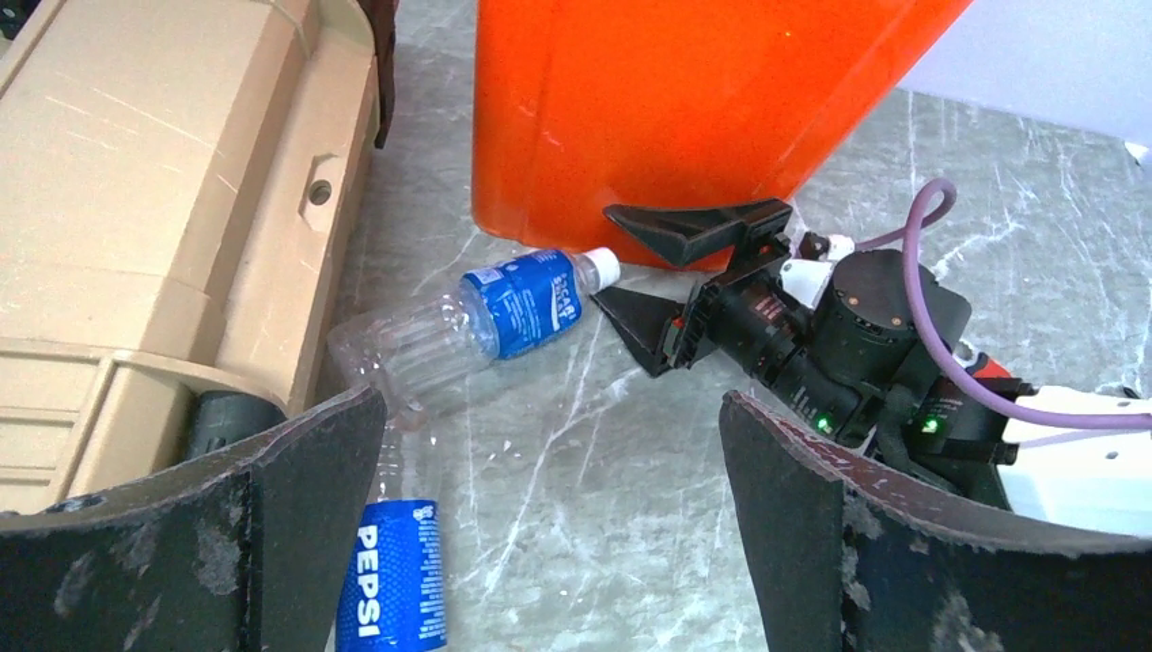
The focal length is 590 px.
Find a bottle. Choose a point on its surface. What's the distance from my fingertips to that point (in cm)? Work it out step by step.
Where the fingertips would meet: at (550, 398), depth ~ 14.9 cm
Bottle: at (481, 322), depth ~ 39.0 cm
Forward = object depth - fingertip depth = 39.0 - 14.9 = 24.1 cm
Right of the fingertips ~ -5.6 cm
Down from the fingertips ~ -2.2 cm
Total distance = sqrt(forward**2 + right**2 + down**2) = sqrt(24.1**2 + (-5.6)**2 + (-2.2)**2) = 24.8 cm
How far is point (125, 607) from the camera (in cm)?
6.4
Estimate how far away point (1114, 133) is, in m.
0.778
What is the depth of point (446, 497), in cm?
38.1
